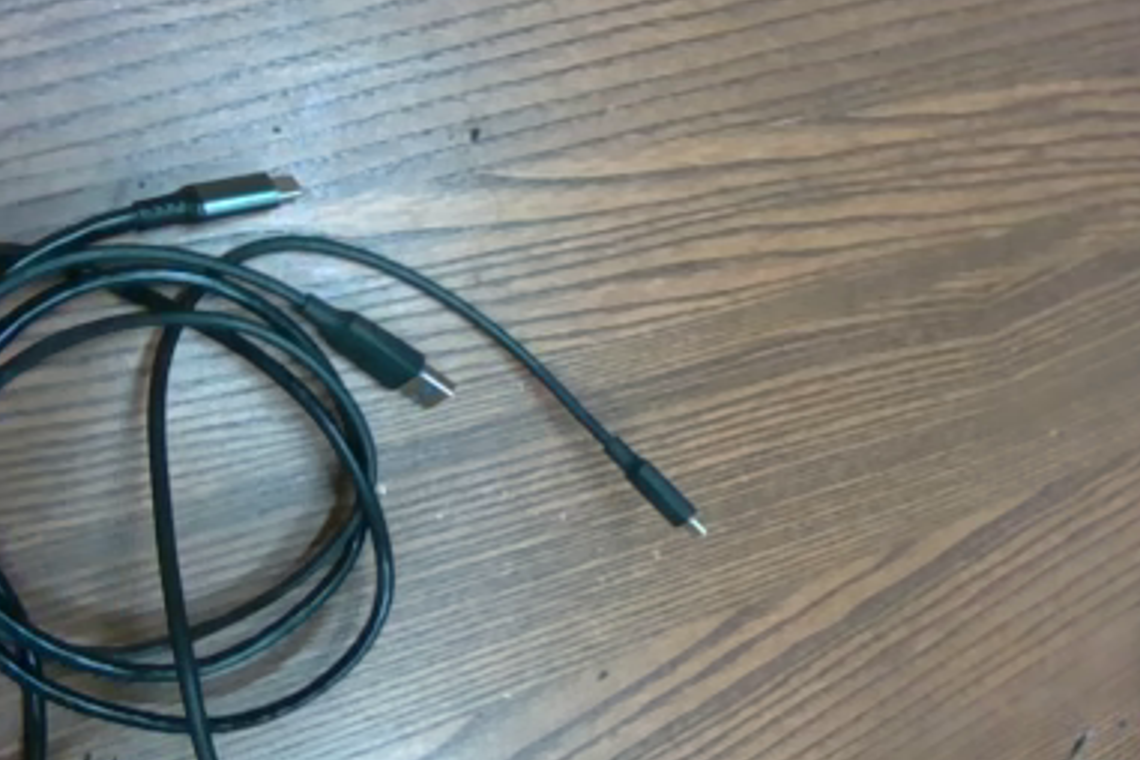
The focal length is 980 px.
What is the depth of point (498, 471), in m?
0.305
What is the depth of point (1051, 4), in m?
0.379
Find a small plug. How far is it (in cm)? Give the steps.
Location: (357, 336)
Opposite edges: (297, 299), (444, 397)
Size in pixels = √((444 − 297)² + (397 − 299)²) = 177 px
Real size ≈ 5.0 cm
Distance from the camera = focal length × real size / size in pixels = 980 × 5.0 / 177 = 27.7 cm
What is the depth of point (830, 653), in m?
0.373
